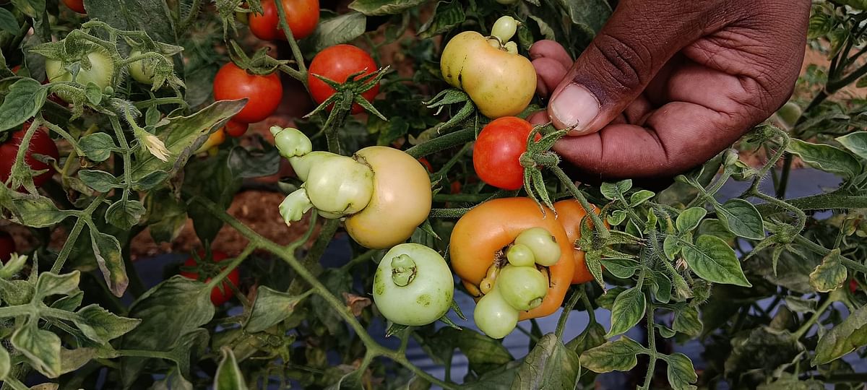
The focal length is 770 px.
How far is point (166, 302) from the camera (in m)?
0.359
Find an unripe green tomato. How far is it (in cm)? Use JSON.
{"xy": [413, 285], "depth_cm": 27.0}
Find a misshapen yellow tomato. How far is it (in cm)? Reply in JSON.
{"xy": [391, 198], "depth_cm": 28.3}
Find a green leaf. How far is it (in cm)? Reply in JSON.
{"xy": [185, 138], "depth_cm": 30.2}
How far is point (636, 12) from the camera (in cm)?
31.7
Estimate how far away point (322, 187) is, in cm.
27.0
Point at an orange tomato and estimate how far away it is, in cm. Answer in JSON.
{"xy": [501, 233], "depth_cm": 28.7}
